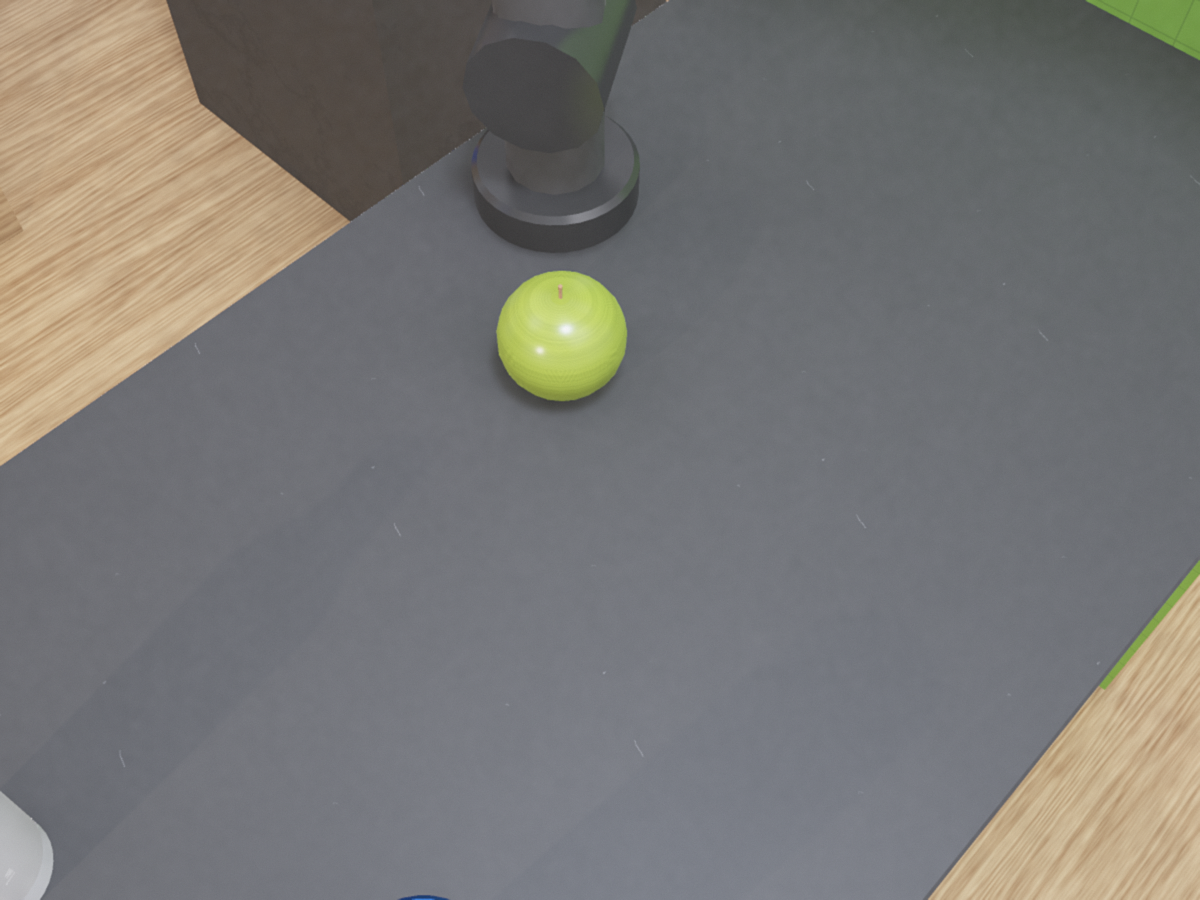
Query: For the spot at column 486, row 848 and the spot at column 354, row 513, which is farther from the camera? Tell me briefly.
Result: I'd go with the spot at column 354, row 513.
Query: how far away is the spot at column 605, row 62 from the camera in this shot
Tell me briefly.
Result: Maybe 78 centimeters.
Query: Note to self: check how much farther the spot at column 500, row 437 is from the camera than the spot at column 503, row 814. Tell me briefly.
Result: Looks like 13 centimeters.
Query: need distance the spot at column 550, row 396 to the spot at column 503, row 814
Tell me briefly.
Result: Around 25 centimeters, point to point.
